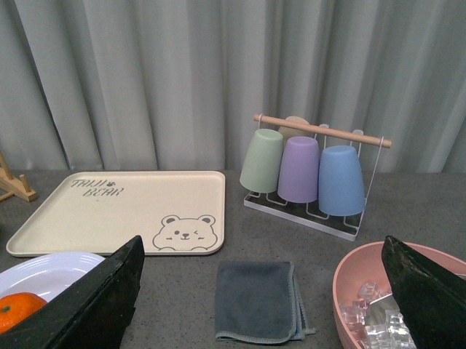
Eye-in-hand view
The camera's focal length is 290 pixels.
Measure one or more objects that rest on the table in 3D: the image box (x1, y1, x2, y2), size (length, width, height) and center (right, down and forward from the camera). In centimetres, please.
1. gray cloth: [216, 261, 315, 344]; [12.3, 12.0, 1.9]; [3.7, 17.7, 40.6] cm

